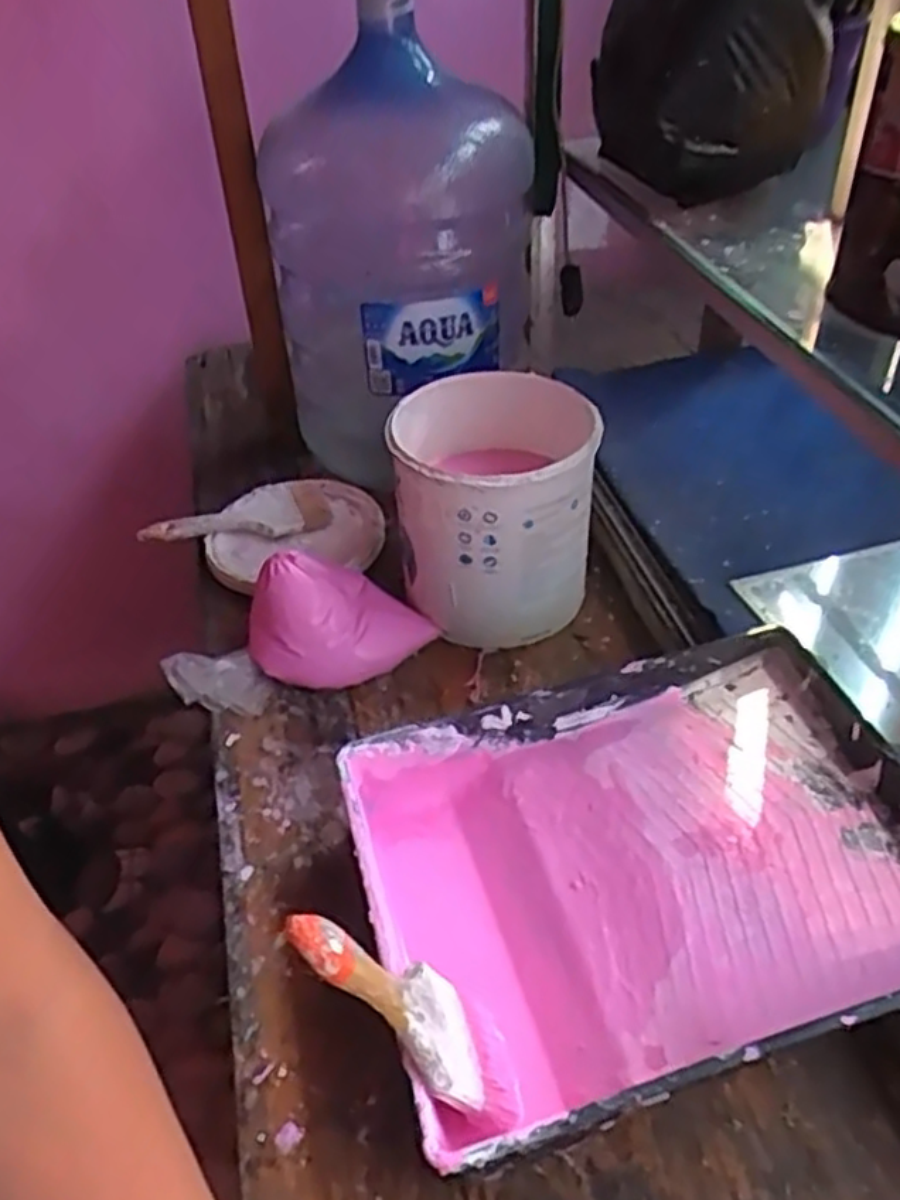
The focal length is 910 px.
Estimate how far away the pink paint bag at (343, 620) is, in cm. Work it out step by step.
Edges: (248, 634), (439, 634)
Physical span: about 16.9 cm
Span in the image = 439 - 248 = 191 px
Depth = focal length * physical span / span in the image = 910 * 16.9 / 191 = 80.5 cm
